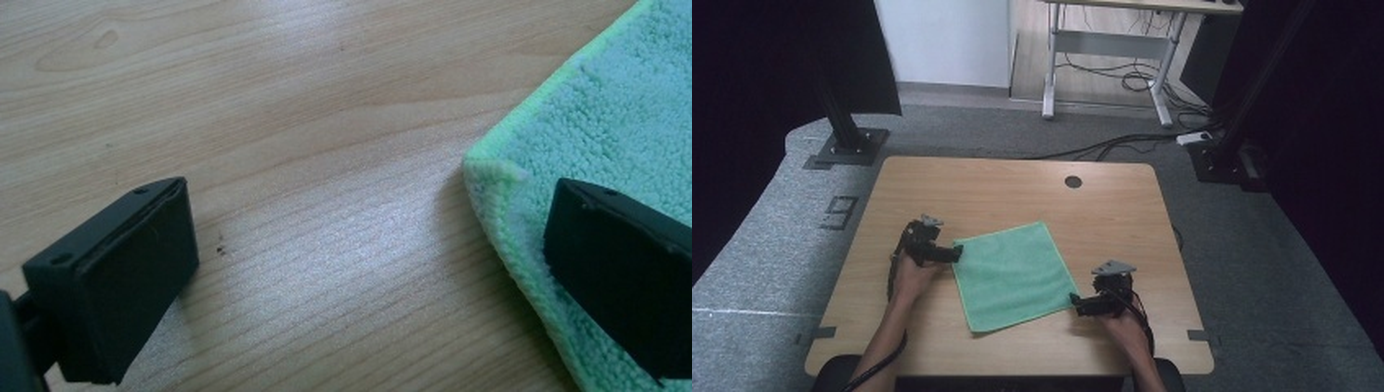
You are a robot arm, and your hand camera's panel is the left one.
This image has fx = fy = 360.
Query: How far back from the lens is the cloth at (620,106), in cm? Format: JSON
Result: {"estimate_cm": 10.2}
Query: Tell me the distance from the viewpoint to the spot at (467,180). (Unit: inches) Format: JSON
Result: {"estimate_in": 3.7}
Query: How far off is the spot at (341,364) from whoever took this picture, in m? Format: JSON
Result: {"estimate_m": 0.086}
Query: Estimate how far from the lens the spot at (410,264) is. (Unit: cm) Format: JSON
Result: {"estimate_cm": 9.6}
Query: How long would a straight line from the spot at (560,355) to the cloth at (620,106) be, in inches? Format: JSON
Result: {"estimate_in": 2.9}
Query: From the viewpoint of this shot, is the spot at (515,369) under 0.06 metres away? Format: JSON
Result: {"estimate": false}
